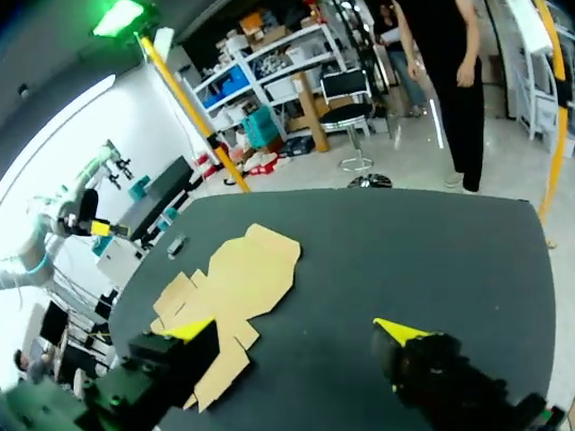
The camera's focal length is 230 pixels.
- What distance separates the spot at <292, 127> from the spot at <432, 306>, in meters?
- 3.00 m
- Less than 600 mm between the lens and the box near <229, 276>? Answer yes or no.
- yes
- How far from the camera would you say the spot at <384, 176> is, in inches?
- 65 in
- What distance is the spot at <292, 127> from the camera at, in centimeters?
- 293 cm
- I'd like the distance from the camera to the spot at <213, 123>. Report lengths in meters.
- 3.37 m
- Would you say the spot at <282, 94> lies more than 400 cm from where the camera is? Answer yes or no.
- no
